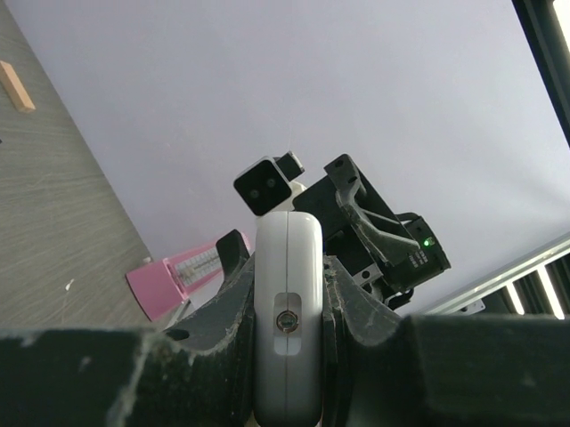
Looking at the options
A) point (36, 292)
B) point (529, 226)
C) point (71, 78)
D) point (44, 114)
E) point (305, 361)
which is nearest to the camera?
point (305, 361)

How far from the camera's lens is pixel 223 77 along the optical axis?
787 mm

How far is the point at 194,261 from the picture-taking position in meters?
0.673

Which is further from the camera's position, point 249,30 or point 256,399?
point 249,30

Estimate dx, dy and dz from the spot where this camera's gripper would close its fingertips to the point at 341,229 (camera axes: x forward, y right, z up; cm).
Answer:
(14.3, 3.9, 0.6)

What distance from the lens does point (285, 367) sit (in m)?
0.084

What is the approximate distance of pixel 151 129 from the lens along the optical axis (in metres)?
0.794

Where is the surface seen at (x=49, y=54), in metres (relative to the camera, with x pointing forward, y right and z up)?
(0.768, -0.459, 0.310)

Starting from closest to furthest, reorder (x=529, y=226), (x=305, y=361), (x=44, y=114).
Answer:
(x=305, y=361)
(x=44, y=114)
(x=529, y=226)

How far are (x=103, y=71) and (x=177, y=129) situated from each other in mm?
180

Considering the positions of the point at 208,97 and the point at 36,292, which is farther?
the point at 208,97

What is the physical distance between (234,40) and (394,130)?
0.379 metres

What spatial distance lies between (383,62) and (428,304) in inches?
21.50

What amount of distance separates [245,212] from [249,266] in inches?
27.70

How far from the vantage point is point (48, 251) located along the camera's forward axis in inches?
19.67

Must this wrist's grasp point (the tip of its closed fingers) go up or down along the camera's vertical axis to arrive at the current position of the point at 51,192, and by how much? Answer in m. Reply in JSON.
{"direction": "up", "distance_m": 0.049}

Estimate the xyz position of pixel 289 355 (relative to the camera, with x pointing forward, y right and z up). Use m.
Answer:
(0.084, 0.001, -0.031)

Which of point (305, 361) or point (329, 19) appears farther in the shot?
point (329, 19)

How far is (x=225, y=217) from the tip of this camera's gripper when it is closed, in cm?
68.5

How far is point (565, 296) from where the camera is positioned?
3.197m

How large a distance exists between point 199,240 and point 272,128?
281 mm

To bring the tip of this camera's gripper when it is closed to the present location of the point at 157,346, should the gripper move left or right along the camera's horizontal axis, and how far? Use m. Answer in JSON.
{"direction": "left", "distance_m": 0.017}

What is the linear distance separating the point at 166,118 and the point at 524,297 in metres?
4.107

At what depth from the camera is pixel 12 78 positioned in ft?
1.938

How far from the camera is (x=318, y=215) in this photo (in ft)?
0.995

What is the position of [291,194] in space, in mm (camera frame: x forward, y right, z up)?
(351, 7, 17)

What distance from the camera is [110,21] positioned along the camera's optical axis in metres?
0.767
